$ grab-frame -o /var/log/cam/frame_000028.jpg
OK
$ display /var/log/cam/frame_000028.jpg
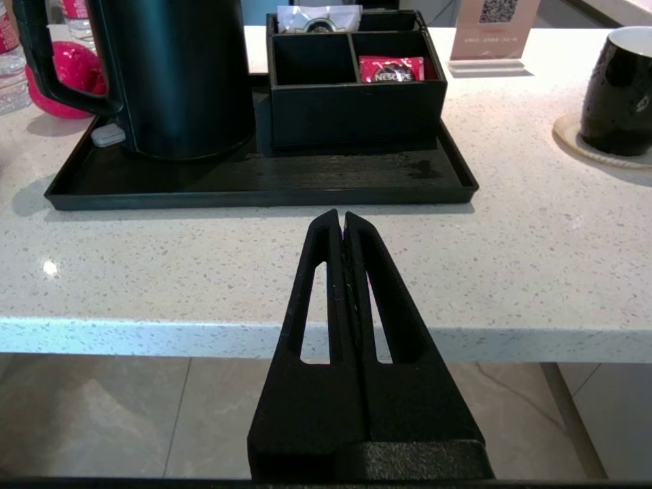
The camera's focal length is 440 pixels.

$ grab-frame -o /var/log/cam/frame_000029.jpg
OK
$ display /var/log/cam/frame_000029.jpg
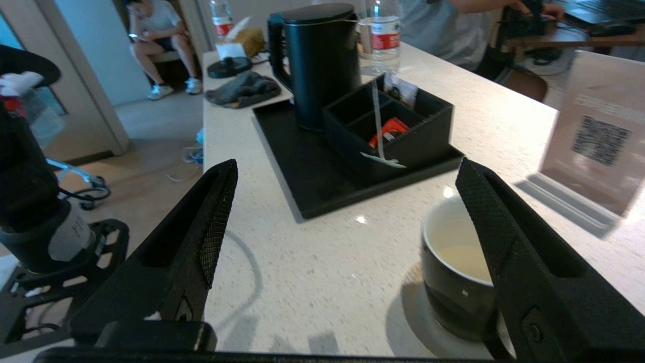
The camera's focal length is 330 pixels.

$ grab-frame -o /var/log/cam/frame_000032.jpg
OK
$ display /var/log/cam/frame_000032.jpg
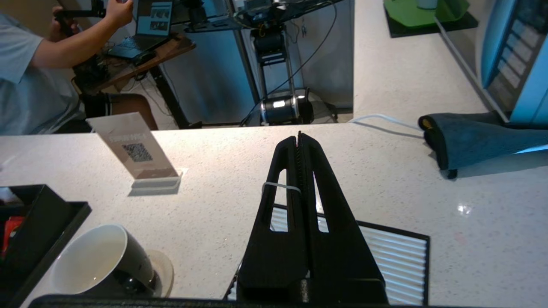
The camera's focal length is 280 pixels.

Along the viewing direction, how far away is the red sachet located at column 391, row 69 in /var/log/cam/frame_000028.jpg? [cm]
Around 45.6 centimeters.

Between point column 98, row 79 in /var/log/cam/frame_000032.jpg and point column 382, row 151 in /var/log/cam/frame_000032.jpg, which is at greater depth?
Point column 98, row 79 in /var/log/cam/frame_000032.jpg.

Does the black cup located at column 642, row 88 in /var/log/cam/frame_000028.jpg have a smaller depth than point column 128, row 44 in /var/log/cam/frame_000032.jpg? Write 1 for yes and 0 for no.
1

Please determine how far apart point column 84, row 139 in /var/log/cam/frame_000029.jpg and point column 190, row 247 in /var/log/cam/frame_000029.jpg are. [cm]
Around 277.5 centimeters.

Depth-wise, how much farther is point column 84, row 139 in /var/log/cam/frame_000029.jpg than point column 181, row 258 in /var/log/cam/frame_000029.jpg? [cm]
Around 220.0 centimeters.

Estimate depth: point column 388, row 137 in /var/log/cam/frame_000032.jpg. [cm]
Around 49.4 centimeters.

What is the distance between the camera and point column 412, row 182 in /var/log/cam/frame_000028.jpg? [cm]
Around 39.9 centimeters.

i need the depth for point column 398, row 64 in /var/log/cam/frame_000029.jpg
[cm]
Around 76.1 centimeters.

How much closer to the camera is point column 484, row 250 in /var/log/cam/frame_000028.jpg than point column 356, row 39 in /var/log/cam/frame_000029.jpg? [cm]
18.0 centimeters.

